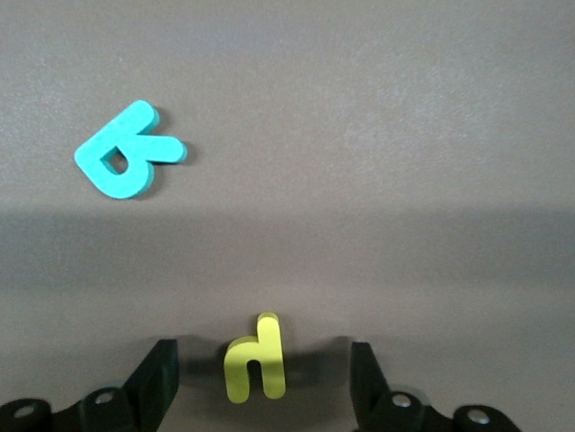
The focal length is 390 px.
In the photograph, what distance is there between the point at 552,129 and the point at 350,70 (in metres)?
0.085

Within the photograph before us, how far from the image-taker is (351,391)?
15.0cm

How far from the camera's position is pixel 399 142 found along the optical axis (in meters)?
0.151

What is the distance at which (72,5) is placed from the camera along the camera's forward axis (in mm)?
141

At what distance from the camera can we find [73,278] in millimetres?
150

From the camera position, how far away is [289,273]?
0.154m

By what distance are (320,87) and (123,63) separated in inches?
2.92

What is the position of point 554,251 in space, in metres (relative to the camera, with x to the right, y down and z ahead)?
(0.111, 0.015, 0.159)

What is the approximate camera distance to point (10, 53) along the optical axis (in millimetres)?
141

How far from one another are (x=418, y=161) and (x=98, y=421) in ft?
0.447

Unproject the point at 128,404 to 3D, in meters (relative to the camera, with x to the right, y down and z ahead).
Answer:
(-0.045, 0.053, 0.107)

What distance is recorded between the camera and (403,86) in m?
0.149

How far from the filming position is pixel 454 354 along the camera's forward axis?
0.528ft

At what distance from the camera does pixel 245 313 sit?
0.155 m

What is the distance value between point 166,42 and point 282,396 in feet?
0.481

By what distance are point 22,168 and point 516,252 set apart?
0.650 feet

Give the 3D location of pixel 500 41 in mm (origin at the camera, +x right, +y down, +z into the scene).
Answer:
(83, -68, 149)

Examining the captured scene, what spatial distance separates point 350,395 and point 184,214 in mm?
101
